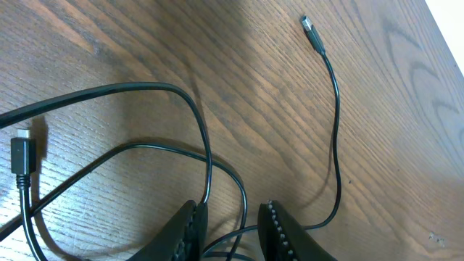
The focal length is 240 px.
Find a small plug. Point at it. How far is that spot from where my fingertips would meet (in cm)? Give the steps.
Where the fingertips would meet: at (231, 214), depth ~ 9.5 cm
Small plug: at (312, 33), depth ~ 25.3 cm
Ahead = object depth - fingertip depth = 25.3 - 9.5 = 15.8 cm
Right of the fingertips ~ 8.5 cm
Down from the fingertips ~ -13.9 cm
Total distance = sqrt(ahead**2 + right**2 + down**2) = sqrt(15.8**2 + 8.5**2 + (-13.9)**2) = 22.7 cm
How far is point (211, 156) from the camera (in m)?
0.209
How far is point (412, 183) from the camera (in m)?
0.398
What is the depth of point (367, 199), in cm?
33.6
